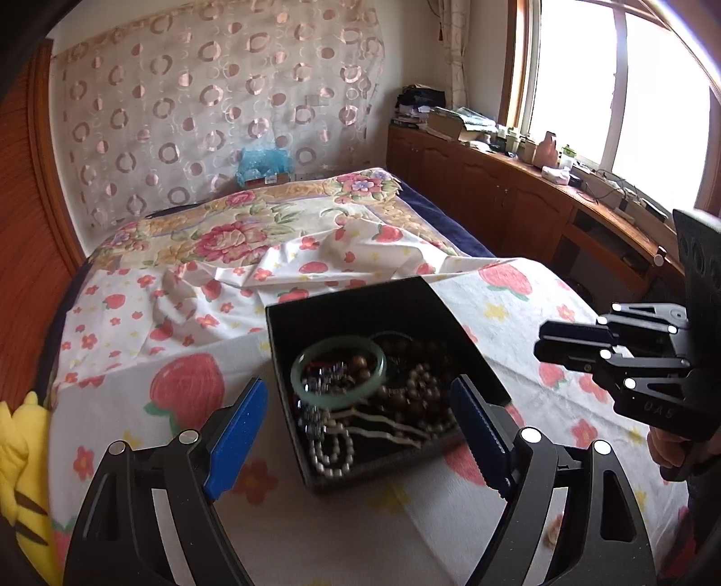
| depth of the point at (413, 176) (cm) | 181 |
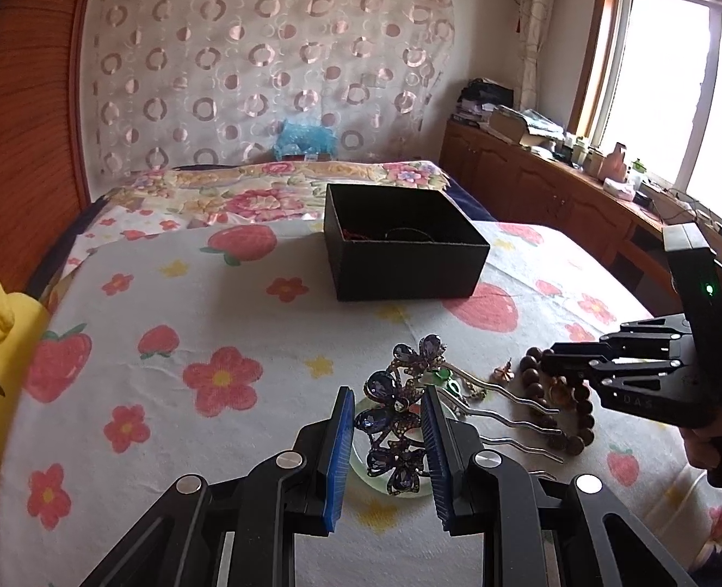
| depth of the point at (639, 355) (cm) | 19 |
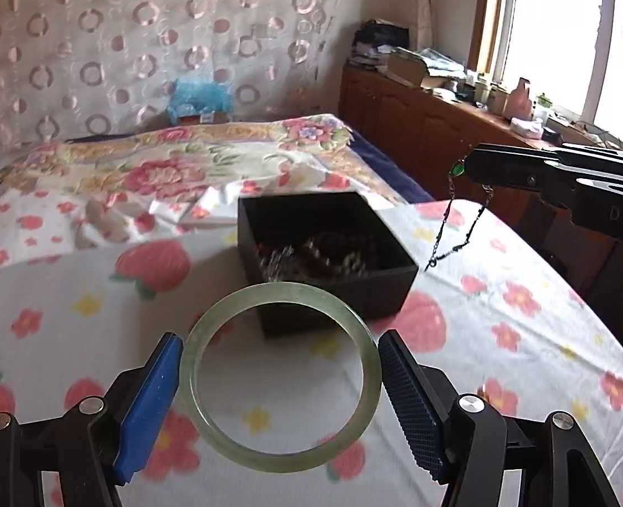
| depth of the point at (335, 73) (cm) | 209 |
